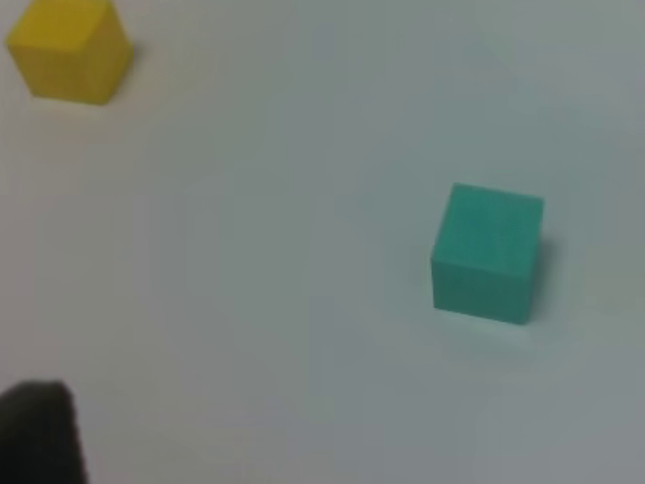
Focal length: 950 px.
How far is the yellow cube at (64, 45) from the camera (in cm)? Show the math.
True size ≈ 6.2 cm
Edges: (8, 38), (131, 54)
Size in the image = √((131 − 8)² + (54 − 38)²) = 124 px
Depth = focal length × true size / size in the image = 950 × 6.2 / 124 = 47.5 cm
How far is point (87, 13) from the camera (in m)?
0.495
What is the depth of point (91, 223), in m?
0.458
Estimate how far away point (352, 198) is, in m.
0.463
